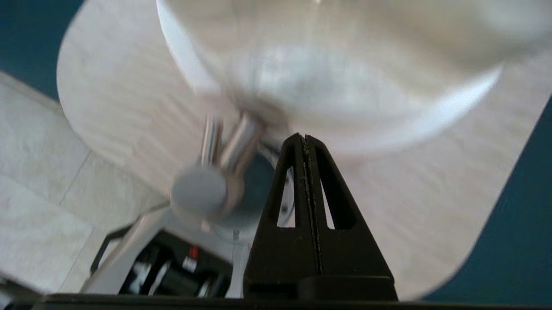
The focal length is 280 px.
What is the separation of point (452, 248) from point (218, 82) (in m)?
0.381

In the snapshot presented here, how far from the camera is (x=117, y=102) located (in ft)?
1.329

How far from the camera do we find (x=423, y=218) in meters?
0.371

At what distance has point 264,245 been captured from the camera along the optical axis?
0.252ft

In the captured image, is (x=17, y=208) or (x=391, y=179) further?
(x=17, y=208)

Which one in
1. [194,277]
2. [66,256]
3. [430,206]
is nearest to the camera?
[430,206]

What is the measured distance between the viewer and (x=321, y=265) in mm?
71

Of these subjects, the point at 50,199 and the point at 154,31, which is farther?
the point at 50,199

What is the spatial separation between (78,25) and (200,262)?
2.338 ft

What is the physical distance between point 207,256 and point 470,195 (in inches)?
29.51

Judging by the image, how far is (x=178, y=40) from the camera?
5.78 inches

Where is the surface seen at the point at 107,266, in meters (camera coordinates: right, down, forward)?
(-0.549, 0.362, 0.889)

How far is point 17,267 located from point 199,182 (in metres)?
1.544

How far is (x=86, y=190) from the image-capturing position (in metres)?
1.157

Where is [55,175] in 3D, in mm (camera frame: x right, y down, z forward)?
(-945, 89, 1173)

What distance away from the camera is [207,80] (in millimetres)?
146

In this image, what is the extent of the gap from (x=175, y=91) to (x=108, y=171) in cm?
96.2

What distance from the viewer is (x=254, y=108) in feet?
0.462

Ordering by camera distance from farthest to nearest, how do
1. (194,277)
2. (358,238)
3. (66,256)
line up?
(66,256) → (194,277) → (358,238)

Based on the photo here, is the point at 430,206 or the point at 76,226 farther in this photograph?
the point at 76,226

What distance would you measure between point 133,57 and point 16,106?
1237 mm

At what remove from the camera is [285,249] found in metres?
0.076

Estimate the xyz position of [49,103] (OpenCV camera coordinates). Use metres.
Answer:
(-0.997, -0.224, 1.208)
